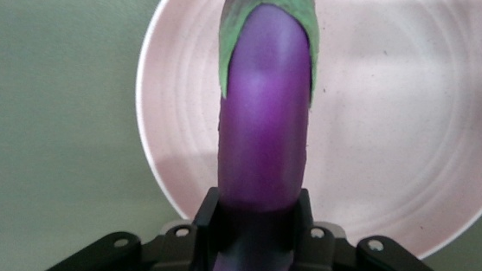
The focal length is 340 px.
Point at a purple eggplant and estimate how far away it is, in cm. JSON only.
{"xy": [269, 27], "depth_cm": 10.3}
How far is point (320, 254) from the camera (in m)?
0.102
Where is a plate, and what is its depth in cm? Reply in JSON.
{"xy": [423, 109], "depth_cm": 18.4}
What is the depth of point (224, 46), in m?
0.109
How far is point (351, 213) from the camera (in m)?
0.199
